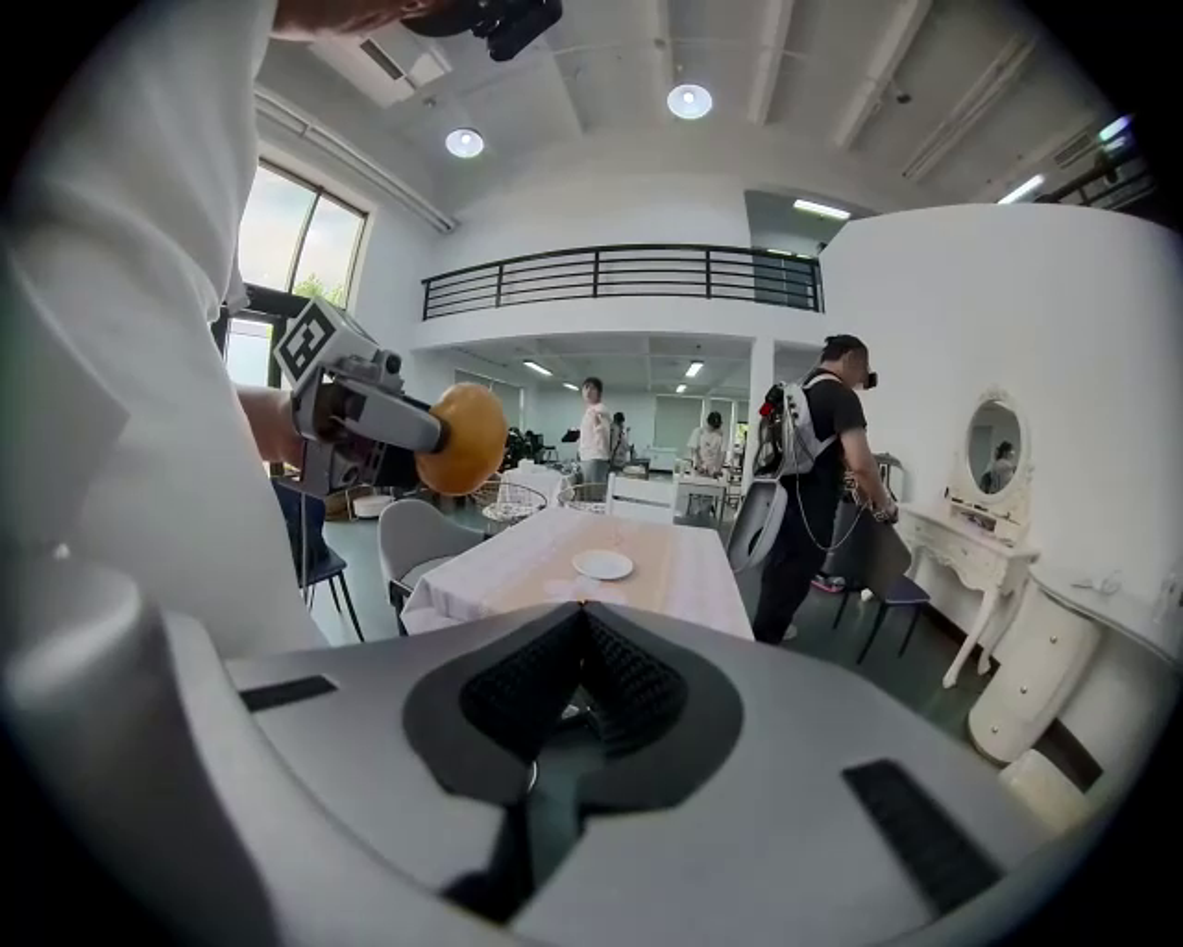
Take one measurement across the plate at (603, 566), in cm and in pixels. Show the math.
Real span ≈ 15.7 cm
Edges: (573, 565), (634, 565)
Span in pixels = 634 - 573 = 61 px
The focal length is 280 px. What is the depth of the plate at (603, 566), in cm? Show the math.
Depth = focal length × real span / span in pixels = 280 × 15.7 / 61 = 72.1 cm
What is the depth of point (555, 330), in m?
3.628
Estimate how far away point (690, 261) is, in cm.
315.8
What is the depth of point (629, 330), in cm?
338.5
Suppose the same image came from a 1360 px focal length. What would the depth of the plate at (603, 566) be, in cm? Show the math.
Depth = focal length × real span / span in pixels = 1360 × 15.7 / 61 = 350.0 cm
